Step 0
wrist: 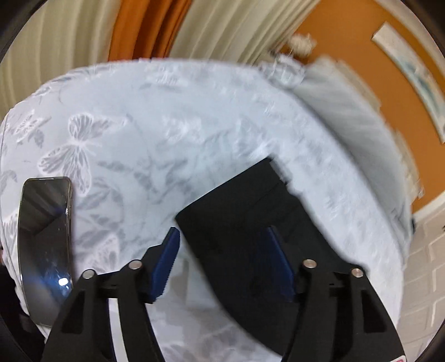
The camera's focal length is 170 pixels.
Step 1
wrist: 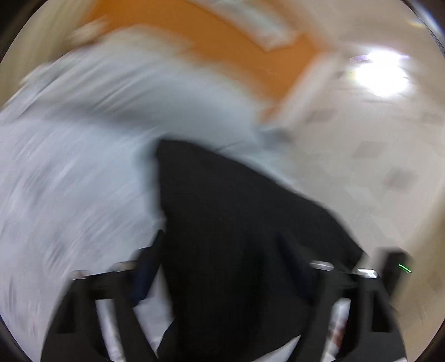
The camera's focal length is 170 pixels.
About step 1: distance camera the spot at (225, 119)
Around 73.9 cm.
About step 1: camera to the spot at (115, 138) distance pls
Approximately 44.8 cm.
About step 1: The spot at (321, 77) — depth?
Approximately 172.1 cm.
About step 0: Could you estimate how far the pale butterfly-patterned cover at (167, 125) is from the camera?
About 24.1 cm.
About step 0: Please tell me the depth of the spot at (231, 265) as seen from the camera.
Roughly 17.5 cm.
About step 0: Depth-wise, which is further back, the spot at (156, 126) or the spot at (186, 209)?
I think the spot at (156, 126).
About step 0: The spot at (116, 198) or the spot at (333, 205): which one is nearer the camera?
That would be the spot at (116, 198).
